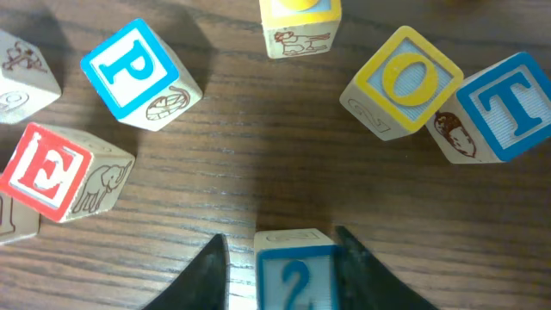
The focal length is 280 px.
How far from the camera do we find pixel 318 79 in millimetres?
132

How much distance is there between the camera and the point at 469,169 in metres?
0.126

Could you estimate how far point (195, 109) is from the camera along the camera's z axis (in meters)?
0.135

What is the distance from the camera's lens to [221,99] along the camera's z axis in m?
0.134

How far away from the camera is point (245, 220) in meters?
0.130

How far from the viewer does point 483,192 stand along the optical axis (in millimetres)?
125

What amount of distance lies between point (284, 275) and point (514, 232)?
0.367ft

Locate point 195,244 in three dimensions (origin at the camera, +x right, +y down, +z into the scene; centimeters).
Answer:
(-3.6, 4.3, 13.0)

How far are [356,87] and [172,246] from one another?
0.107 m

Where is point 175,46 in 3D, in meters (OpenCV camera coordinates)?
(-0.048, -0.053, 0.137)

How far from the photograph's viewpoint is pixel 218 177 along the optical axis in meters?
0.132

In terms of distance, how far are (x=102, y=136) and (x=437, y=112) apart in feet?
0.500

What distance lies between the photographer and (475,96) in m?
0.097

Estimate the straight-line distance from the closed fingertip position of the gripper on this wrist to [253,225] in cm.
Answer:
3.6

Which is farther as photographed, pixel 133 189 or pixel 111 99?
pixel 133 189

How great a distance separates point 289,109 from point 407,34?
56mm

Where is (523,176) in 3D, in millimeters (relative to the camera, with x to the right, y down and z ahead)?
(113, 10, 124)

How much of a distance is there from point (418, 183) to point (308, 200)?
0.051m

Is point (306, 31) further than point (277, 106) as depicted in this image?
No

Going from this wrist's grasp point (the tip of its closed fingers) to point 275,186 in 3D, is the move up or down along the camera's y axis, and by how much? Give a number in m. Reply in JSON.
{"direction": "up", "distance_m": 0.020}

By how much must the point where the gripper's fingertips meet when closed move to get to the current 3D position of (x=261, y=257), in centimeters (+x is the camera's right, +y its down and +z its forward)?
(-0.3, -0.4, -1.2)

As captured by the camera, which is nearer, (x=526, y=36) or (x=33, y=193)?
(x=33, y=193)

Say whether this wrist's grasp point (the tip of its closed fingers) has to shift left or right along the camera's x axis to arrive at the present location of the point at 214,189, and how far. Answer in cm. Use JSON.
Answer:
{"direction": "left", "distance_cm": 2.7}

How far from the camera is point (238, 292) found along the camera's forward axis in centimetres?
12.8
